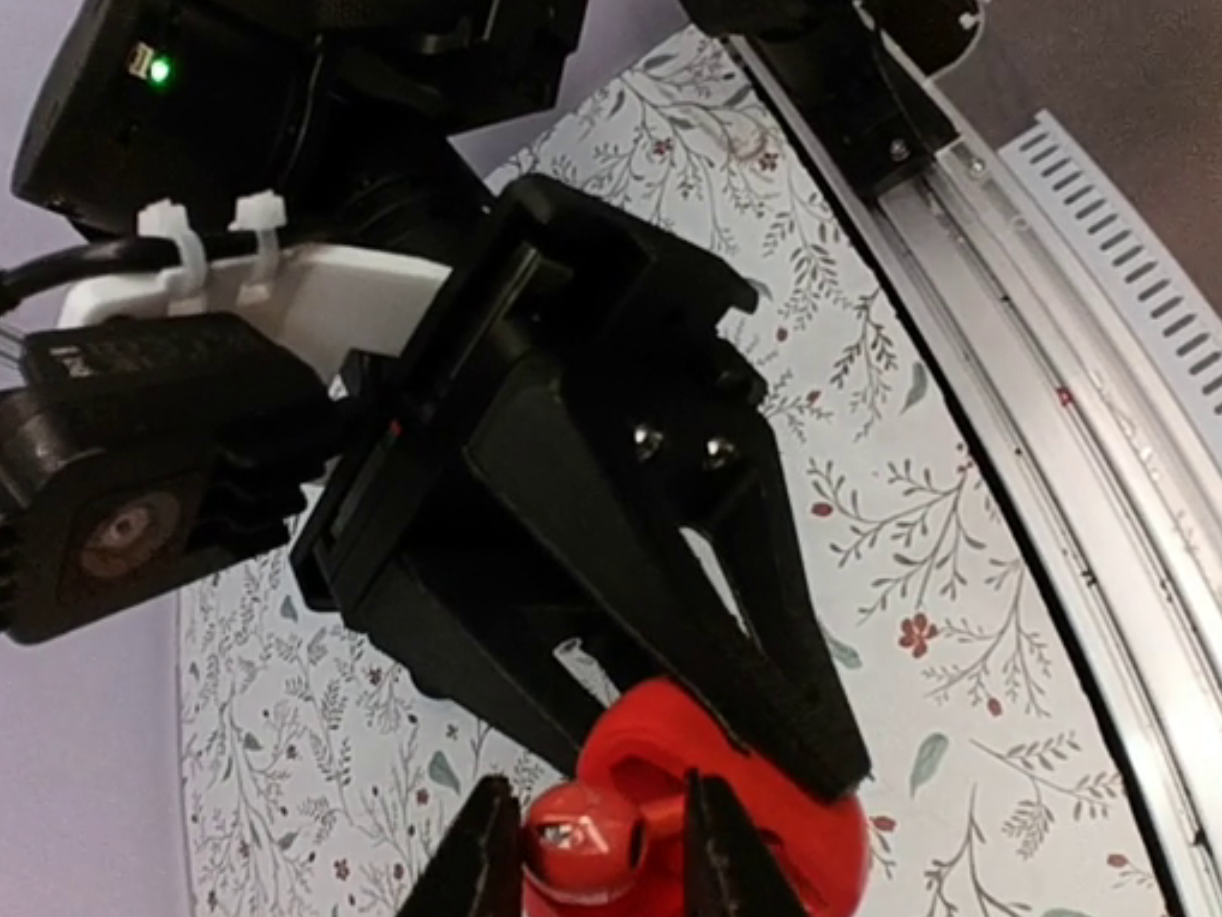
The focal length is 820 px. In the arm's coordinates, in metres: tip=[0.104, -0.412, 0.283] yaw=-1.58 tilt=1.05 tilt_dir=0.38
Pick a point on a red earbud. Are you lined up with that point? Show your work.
Red earbud: at (589, 836)
Spot straight below the gripper: (674, 804)
Error right in the image ≈ -0.005 m
Error up in the image ≈ -0.004 m
Image right, in the arm's axes = (cos(yaw), sin(yaw)) = (cos(-1.58), sin(-1.58)) = (-0.009, -1.000)
Image up, in the arm's axes = (-sin(yaw), cos(yaw)) = (1.000, -0.009)
Move = error right × image right + error up × image up = -0.005 × (-0.009, -1.000) + (-0.004) × (1.000, -0.009) = (-0.004, 0.005) m
Target = tip + move = (0.104, -0.412) + (-0.004, 0.005) = (0.100, -0.407) m
Length of the move = √((-0.004)² + 0.005²) = 0.006 m
Lined up (within 0.02 m)? 0.006 < 0.02, so yes
